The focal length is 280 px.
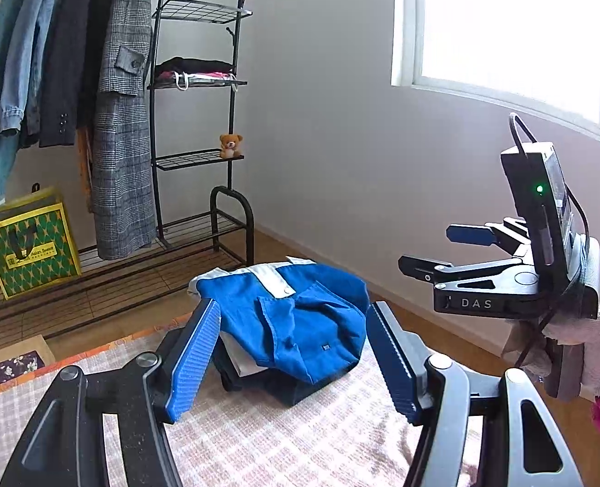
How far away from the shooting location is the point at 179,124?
1256mm

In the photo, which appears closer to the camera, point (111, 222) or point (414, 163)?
point (111, 222)

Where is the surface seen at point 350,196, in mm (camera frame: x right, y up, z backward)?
(231, 212, -1254)

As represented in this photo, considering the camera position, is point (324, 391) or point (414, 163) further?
point (414, 163)

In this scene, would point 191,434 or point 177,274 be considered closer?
point 191,434

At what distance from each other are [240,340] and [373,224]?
94.1 centimetres

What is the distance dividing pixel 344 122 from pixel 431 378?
122.9cm

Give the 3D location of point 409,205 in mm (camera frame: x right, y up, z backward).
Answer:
(434, 147, -1057)

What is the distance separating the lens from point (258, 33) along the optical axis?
131.1 centimetres

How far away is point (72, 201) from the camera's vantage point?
34.63 inches

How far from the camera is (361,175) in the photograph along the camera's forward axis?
117.8 centimetres

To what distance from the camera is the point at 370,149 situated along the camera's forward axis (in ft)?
3.63

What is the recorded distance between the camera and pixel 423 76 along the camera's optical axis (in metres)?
0.92

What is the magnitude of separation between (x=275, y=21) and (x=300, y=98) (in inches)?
20.44

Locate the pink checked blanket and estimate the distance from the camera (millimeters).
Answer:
[270, 452], 334 millimeters

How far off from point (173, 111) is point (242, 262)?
2.789 ft

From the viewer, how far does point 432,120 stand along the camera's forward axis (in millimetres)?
876

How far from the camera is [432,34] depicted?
32.34 inches
